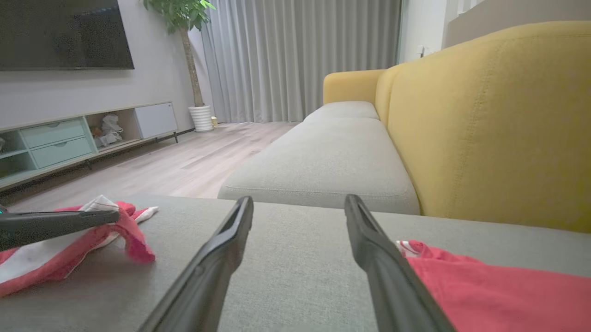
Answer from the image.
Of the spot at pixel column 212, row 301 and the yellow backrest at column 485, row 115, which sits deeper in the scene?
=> the yellow backrest at column 485, row 115
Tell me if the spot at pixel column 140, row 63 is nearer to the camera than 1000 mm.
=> no
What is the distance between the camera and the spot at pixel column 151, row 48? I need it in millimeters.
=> 2753 mm
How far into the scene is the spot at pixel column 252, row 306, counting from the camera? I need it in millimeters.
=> 231 mm
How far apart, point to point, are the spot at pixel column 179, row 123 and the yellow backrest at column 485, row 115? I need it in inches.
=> 141 in
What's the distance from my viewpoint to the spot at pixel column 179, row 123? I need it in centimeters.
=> 326 cm
